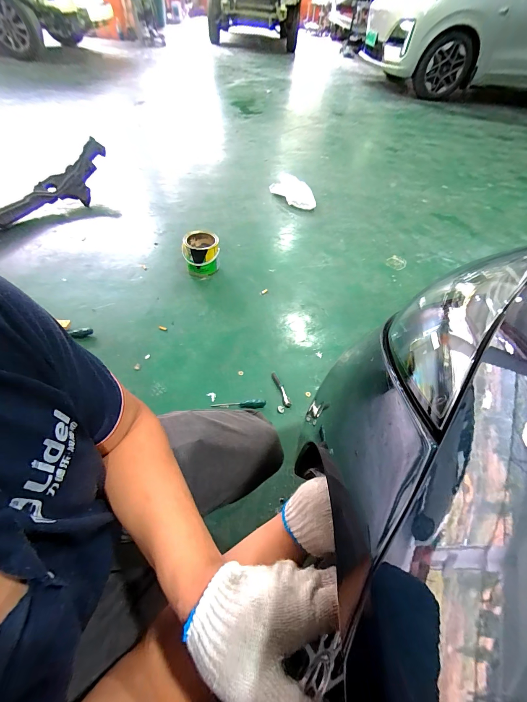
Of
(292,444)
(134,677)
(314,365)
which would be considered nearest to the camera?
(134,677)

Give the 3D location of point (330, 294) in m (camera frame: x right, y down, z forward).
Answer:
(0.320, -0.273, 1.350)

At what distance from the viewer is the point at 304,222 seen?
1.730 m

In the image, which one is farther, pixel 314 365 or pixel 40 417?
pixel 314 365

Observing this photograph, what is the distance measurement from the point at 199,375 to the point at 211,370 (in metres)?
0.047

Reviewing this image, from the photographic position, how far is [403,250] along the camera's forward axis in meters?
1.642

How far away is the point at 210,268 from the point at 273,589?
1.295m

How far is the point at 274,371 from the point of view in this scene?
3.485 ft

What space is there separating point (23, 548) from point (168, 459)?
0.176 m

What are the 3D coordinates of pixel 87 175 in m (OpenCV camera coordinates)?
(-1.047, -1.045, 1.670)

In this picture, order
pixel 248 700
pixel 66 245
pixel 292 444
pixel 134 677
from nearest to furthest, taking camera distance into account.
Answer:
pixel 248 700 < pixel 134 677 < pixel 292 444 < pixel 66 245

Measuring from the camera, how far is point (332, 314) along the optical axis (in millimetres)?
1265

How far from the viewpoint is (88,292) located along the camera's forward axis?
1.264 meters

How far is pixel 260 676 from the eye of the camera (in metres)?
0.199

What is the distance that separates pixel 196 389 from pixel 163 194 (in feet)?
5.022

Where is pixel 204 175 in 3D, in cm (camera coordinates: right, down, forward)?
(-43.2, -129.3, 207.2)

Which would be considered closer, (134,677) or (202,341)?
(134,677)

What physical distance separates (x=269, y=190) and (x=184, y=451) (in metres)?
1.927

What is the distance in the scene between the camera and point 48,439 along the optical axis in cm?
22.0

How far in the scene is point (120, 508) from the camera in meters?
0.310

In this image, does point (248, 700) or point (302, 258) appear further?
point (302, 258)

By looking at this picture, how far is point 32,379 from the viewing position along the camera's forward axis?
21.0 centimetres

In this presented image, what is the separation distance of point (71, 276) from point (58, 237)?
370 millimetres
